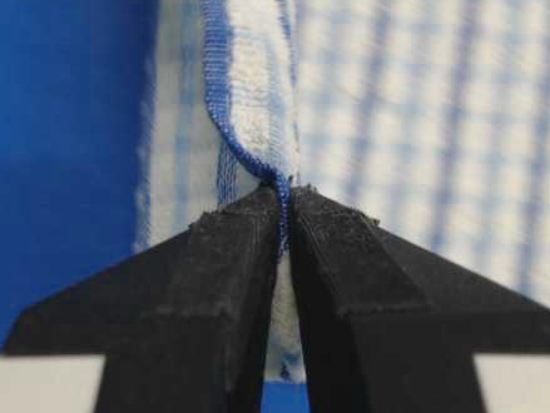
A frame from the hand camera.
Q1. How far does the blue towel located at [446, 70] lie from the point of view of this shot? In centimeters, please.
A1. approximately 24.1 centimeters

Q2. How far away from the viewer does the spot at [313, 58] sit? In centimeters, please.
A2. approximately 24.0 centimeters

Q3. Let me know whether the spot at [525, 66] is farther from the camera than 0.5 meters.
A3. no

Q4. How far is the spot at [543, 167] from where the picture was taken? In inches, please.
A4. approximately 9.4 inches

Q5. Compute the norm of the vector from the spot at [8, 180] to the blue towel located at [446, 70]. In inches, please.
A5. approximately 5.3 inches

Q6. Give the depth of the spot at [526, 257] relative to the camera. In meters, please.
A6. approximately 0.235 meters

